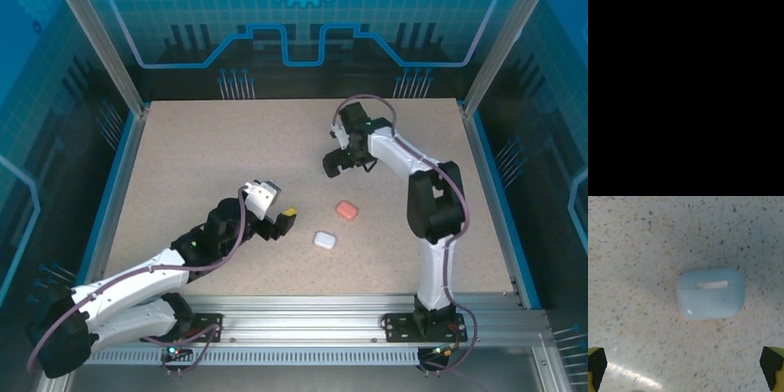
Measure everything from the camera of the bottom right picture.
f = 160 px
1. How much further along its pointing direction must the tool tip go to reach the level of the pale blue case near column 710, row 294 in millimeters? Just the number.
61
2. Gripper needs to face the pale blue case near column 710, row 294. What's the shift across and up/down in millimeters?
25 to the right, 10 up
